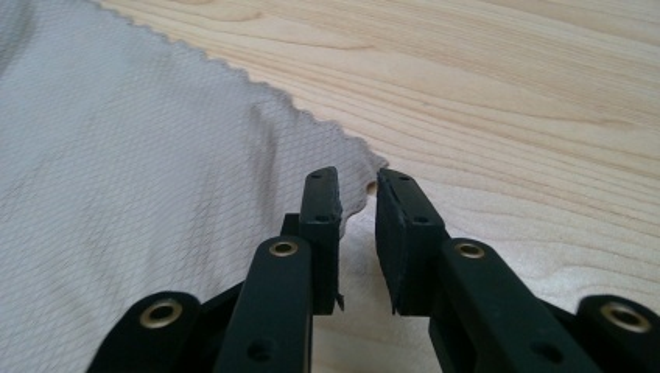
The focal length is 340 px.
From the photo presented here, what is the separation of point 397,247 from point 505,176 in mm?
75

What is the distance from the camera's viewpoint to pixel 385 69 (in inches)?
6.25

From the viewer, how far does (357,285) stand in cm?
11.3

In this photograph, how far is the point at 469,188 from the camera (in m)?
0.127

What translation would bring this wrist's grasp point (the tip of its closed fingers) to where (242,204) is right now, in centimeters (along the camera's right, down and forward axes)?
(-3.9, 0.0, 0.4)

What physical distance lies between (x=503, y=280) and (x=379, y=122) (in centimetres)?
9.5

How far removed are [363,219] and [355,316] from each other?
0.031m

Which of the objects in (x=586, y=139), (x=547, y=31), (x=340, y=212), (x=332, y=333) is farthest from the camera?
(x=547, y=31)

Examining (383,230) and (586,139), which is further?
(586,139)

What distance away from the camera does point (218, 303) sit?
64 millimetres

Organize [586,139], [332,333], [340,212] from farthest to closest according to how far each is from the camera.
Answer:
[586,139], [332,333], [340,212]

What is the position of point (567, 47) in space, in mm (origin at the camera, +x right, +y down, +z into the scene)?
(113, -66, 160)

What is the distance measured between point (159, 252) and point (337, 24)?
0.451ft

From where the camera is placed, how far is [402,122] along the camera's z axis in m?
0.144

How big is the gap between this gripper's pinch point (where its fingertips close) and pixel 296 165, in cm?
2.5

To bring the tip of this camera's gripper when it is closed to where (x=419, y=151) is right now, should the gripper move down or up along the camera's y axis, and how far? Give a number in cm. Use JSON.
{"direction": "up", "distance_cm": 2.1}

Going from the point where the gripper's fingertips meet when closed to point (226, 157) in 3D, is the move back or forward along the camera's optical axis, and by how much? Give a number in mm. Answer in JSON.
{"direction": "forward", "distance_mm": 27}

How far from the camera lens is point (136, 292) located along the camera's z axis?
0.114 metres

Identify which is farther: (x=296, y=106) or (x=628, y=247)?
(x=296, y=106)

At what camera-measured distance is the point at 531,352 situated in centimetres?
4.6

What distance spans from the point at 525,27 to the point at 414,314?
0.162m

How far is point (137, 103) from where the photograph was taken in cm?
15.7

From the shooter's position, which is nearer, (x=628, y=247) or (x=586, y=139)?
(x=628, y=247)

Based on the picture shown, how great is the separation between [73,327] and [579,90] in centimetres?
21.6

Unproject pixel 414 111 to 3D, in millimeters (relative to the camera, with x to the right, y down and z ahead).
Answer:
(37, -32, 146)

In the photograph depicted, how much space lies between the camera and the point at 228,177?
0.439 feet

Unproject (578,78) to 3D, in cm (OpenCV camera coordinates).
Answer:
(11.1, -4.8, 15.0)
